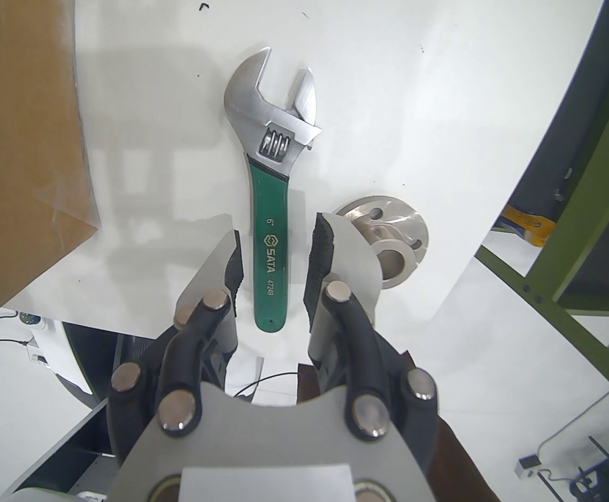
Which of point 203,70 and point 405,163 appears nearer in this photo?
point 203,70

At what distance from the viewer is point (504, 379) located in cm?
126.5

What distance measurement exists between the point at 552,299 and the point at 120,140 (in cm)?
53.3

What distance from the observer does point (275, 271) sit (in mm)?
150

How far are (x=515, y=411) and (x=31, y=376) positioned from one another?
254.7 centimetres

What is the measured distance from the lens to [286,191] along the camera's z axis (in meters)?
0.126

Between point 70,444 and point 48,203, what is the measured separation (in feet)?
2.346

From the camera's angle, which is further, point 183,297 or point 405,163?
point 405,163

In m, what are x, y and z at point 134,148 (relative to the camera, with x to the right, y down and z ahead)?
(-0.085, -0.050, 0.116)

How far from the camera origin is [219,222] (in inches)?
5.47

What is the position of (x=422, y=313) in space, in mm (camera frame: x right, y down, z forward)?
(78, 41, 179)

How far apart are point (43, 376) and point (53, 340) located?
3.414 ft

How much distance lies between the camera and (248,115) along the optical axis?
4.13 inches

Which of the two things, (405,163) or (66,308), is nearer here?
(405,163)

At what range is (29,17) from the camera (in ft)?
0.220

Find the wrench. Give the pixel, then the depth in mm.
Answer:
(268, 189), 124 mm

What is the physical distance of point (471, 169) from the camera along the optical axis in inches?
5.09

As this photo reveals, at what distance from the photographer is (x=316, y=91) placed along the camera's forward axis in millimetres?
108
